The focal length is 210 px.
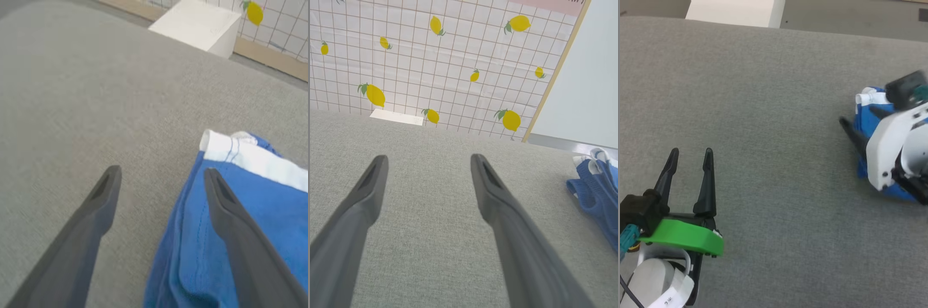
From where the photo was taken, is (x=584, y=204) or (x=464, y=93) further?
(x=464, y=93)

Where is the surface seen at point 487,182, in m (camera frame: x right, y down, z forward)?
(0.009, 0.011, 0.089)

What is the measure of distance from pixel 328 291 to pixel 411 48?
32.31 inches

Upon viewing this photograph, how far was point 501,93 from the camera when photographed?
87.1 centimetres

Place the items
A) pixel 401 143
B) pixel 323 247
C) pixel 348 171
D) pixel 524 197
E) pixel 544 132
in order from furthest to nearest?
pixel 544 132 > pixel 401 143 > pixel 524 197 > pixel 348 171 > pixel 323 247

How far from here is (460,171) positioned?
292 millimetres

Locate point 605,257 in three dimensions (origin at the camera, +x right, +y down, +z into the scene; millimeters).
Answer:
(143, 105, 242)

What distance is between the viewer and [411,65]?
76.7 cm

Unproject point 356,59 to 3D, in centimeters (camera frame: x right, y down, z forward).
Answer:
(-40.8, -36.7, 72.7)

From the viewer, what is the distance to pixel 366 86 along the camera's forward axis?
0.793 m

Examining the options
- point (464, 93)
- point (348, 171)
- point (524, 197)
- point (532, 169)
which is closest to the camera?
point (348, 171)

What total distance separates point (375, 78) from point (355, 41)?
0.484 feet

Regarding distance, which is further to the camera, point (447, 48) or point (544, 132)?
point (544, 132)

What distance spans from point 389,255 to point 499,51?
2.565 ft

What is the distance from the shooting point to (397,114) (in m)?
0.869

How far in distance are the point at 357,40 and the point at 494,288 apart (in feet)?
2.763

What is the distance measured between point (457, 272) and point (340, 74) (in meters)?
0.863

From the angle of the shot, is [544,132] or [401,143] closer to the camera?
[401,143]

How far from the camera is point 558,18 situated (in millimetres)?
739

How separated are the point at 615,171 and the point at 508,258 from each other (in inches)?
10.99

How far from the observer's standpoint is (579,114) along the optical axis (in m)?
1.164

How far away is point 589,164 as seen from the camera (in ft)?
0.981

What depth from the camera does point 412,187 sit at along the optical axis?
0.800 ft
